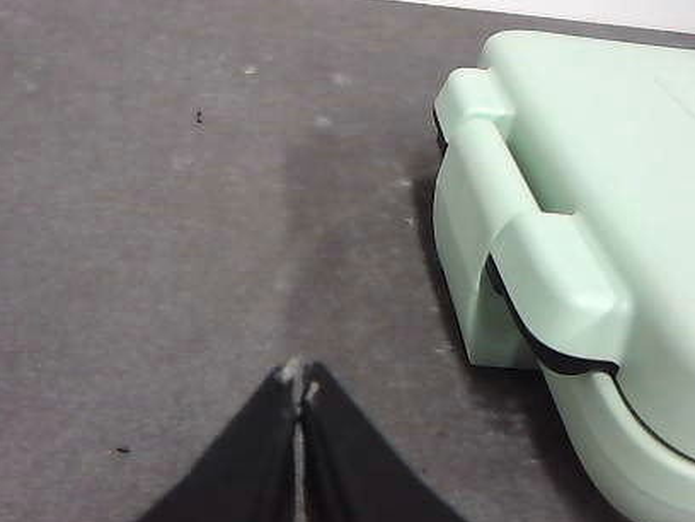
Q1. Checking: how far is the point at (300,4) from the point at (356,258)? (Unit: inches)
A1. Around 14.2 inches.

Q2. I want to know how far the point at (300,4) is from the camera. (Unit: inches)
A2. 25.3 inches, roughly.

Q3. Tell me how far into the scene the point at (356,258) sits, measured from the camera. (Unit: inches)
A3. Depth: 14.1 inches.

